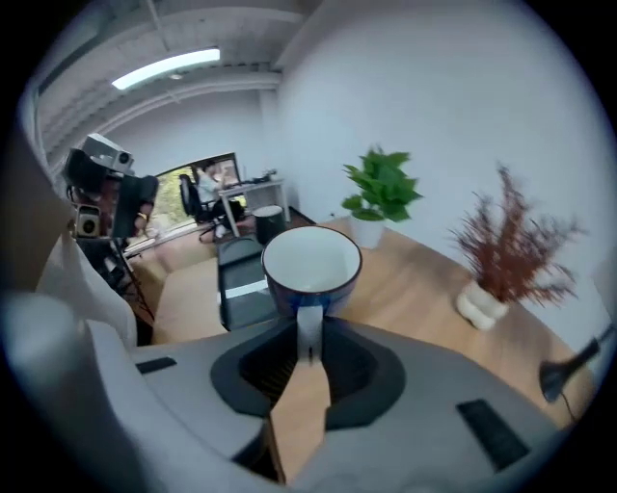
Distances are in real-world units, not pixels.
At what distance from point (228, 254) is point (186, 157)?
333.5 centimetres

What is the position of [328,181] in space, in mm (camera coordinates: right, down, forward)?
(235, -750, 1633)

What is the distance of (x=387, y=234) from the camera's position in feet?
1.586

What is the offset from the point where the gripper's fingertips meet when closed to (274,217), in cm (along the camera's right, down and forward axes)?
(-7.1, -11.5, 21.5)

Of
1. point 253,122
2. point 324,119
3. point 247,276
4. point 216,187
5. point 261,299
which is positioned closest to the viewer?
point 261,299

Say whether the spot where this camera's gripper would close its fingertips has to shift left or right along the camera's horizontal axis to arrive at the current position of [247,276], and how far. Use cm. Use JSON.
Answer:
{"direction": "left", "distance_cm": 11.7}

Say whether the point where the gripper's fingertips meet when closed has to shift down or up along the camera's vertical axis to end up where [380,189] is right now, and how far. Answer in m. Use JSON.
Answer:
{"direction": "up", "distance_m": 0.177}

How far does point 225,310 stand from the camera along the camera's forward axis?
211mm

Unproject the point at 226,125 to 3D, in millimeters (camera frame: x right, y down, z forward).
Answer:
(-1600, -2311, 2113)

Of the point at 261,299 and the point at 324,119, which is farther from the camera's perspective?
the point at 324,119

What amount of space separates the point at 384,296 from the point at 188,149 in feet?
11.901

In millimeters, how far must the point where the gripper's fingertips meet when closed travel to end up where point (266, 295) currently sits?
151

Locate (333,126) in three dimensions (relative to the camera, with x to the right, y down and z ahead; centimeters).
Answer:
(24.7, -118.6, 120.9)

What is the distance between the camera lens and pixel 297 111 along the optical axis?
5.254ft

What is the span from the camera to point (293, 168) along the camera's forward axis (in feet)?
7.643

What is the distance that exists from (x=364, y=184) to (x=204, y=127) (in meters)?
3.381

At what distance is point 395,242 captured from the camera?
43.7 centimetres

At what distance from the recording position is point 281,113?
1.991 m

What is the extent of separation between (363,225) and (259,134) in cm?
328.3

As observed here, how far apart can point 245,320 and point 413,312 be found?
303mm

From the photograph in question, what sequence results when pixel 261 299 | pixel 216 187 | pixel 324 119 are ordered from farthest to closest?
pixel 216 187, pixel 324 119, pixel 261 299

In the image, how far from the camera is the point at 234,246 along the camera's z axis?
13.35 inches

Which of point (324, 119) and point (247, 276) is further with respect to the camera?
point (324, 119)

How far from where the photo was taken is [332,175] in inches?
60.25

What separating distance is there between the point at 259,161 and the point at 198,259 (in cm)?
233.8

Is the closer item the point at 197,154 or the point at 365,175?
the point at 365,175

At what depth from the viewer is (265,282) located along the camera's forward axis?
0.263 m
